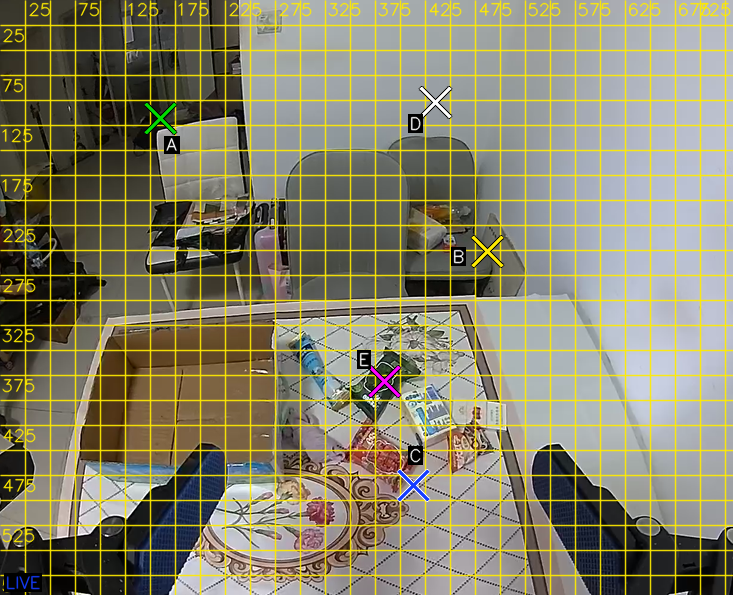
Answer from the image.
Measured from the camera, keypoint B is 146 cm away.
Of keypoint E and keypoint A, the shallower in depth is keypoint E.
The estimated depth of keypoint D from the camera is 130 cm.
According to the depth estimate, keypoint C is 54 cm from the camera.
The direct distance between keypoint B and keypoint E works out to 100 cm.
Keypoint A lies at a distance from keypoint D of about 353 cm.
